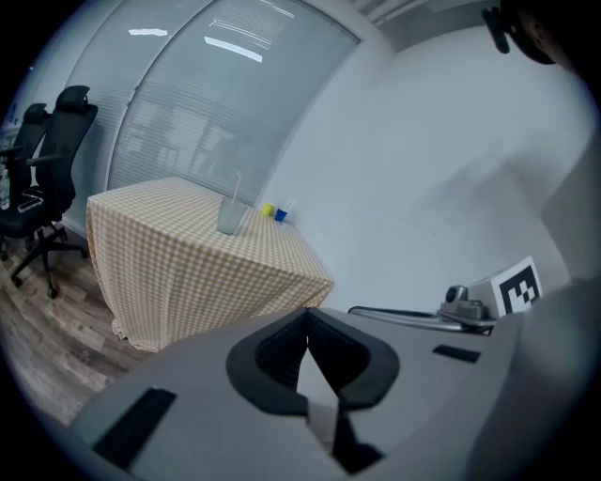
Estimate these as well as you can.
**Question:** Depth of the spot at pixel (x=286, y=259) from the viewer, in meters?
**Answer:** 0.467m

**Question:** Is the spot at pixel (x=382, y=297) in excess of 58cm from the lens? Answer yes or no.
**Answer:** no

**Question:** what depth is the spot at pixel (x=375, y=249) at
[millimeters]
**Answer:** 404mm

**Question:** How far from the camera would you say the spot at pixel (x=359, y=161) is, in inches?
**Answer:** 21.3in

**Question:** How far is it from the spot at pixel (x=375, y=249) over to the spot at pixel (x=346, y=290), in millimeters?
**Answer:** 167mm

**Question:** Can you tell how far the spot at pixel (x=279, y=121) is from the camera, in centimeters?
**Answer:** 69.1cm

